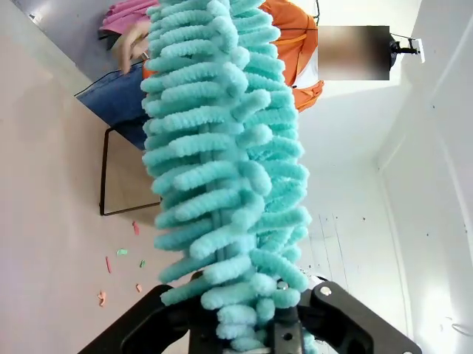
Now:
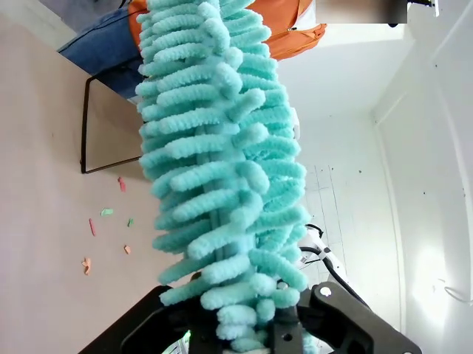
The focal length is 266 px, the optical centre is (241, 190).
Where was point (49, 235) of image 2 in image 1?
[70, 268]
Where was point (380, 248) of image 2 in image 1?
[386, 293]
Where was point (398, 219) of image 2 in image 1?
[404, 263]
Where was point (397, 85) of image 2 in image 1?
[397, 131]
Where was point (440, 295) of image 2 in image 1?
[448, 333]
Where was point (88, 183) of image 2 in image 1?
[106, 224]
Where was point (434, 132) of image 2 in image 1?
[434, 173]
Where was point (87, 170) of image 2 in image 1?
[105, 213]
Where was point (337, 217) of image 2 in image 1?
[342, 264]
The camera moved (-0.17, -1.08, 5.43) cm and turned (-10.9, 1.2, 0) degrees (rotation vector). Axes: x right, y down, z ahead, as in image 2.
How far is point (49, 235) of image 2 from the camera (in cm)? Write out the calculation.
In image 1: (70, 268)
Lens distortion: too large to triangulate
Depth by eye ≈ 33.8 cm
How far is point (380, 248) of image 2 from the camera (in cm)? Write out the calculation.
In image 1: (386, 293)
Lens distortion: too large to triangulate
Depth by eye ≈ 375.1 cm
